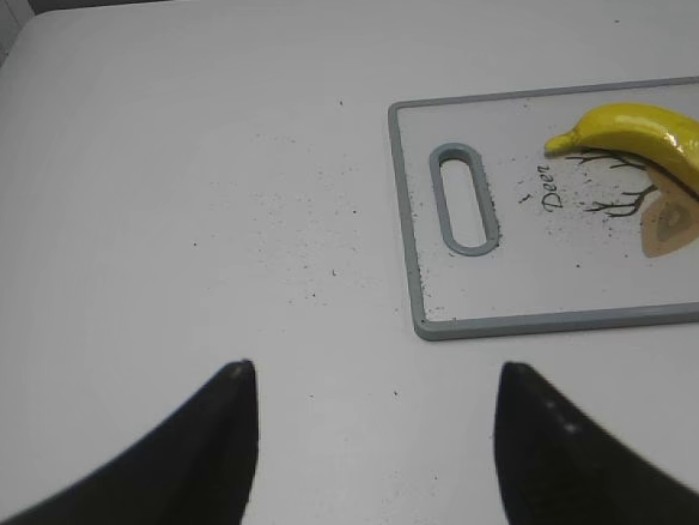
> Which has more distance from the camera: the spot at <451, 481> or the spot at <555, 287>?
The spot at <555, 287>.
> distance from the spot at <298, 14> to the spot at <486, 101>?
22.9 centimeters.
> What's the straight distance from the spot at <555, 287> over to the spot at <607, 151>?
13.6 centimeters.
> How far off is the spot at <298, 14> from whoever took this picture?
59.6 centimeters.
